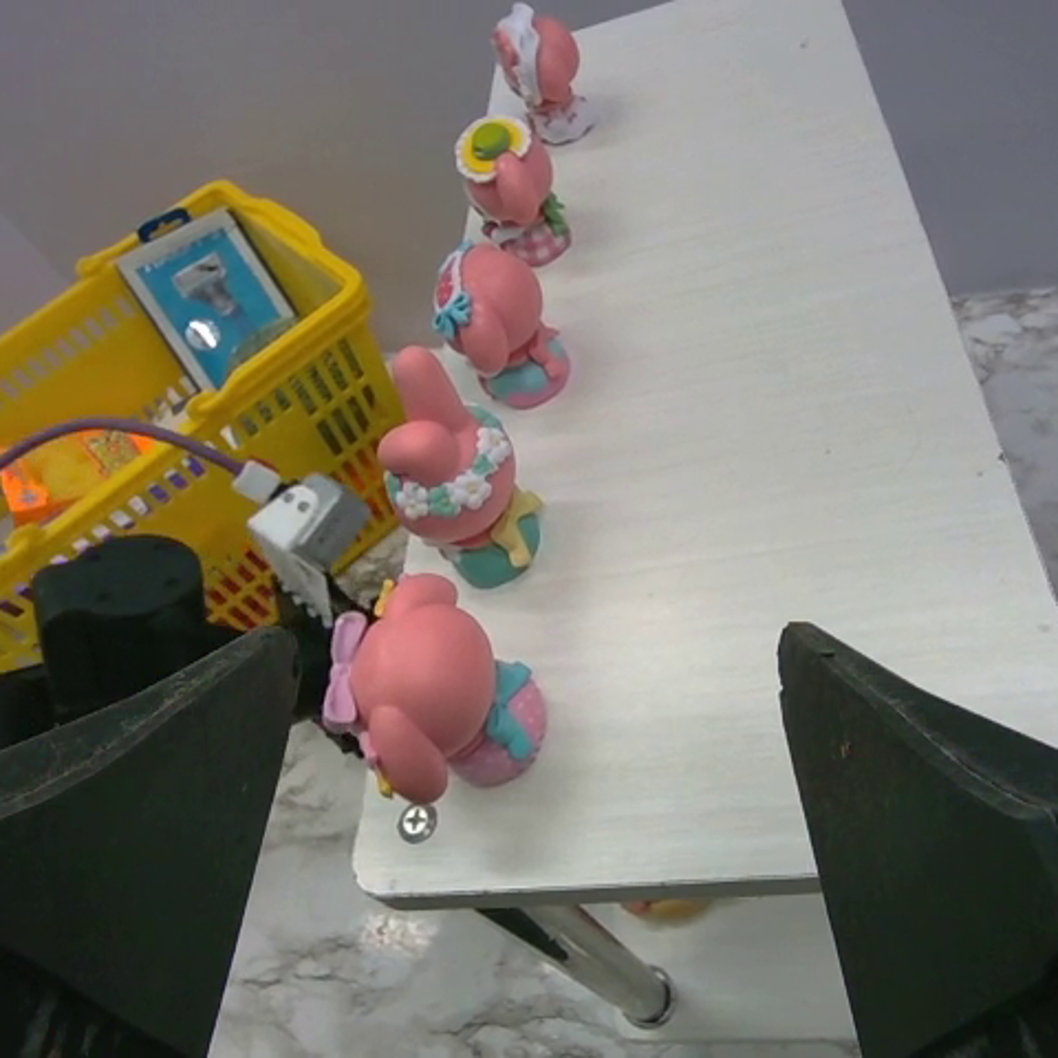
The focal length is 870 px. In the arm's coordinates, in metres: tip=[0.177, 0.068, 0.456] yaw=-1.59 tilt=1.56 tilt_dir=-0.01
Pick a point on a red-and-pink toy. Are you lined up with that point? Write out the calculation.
Red-and-pink toy: at (433, 706)
Going straight down, the gripper lands at: (663, 842)
Gap right in the picture: about -0.044 m
Gap up in the picture: about 0.022 m
Picture right, in the arm's axes = (cos(yaw), sin(yaw)) = (cos(-1.59), sin(-1.59)) = (-0.019, -1.000)
Picture up, in the arm's axes = (-sin(yaw), cos(yaw)) = (1.000, -0.019)
Move = gap right * picture right + gap up * picture up = -0.044 * (-0.019, -1.000) + 0.022 * (1.000, -0.019) = (0.023, 0.044) m
Target = tip + move = (0.177, 0.068) + (0.023, 0.044) = (0.200, 0.112) m
Length of the move = sqrt(0.023^2 + 0.044^2) = 0.050 m
Lined up (within 0.02 m)? 0.050 >= 0.02, so no
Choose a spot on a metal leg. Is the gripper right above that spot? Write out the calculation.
Metal leg: at (569, 937)
Going straight down, the gripper lands at: (663, 842)
Gap right in the picture: about -0.068 m
Gap up in the picture: about 0.016 m, ignoring height (the point only appears below the landing spot because of the viewpoint)
Picture right, in the arm's axes = (cos(yaw), sin(yaw)) = (cos(-1.59), sin(-1.59)) = (-0.019, -1.000)
Picture up, in the arm's axes = (-sin(yaw), cos(yaw)) = (1.000, -0.019)
Move = gap right * picture right + gap up * picture up = -0.068 * (-0.019, -1.000) + 0.016 * (1.000, -0.019) = (0.017, 0.068) m
Target = tip + move = (0.177, 0.068) + (0.017, 0.068) = (0.194, 0.136) m
Length of the move = sqrt(0.017^2 + 0.068^2) = 0.070 m
Lined up (within 0.02 m)? 0.070 >= 0.02, so no
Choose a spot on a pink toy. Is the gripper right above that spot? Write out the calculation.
Pink toy: at (452, 468)
Going straight down, the gripper lands at: (663, 842)
Gap right in the picture: about -0.043 m
Gap up in the picture: about 0.095 m
Picture right, in the arm's axes = (cos(yaw), sin(yaw)) = (cos(-1.59), sin(-1.59)) = (-0.019, -1.000)
Picture up, in the arm's axes = (-sin(yaw), cos(yaw)) = (1.000, -0.019)
Move = gap right * picture right + gap up * picture up = -0.043 * (-0.019, -1.000) + 0.095 * (1.000, -0.019) = (0.096, 0.041) m
Target = tip + move = (0.177, 0.068) + (0.096, 0.041) = (0.273, 0.109) m
Length of the move = sqrt(0.096^2 + 0.041^2) = 0.104 m
Lined up (within 0.02 m)? 0.104 >= 0.02, so no
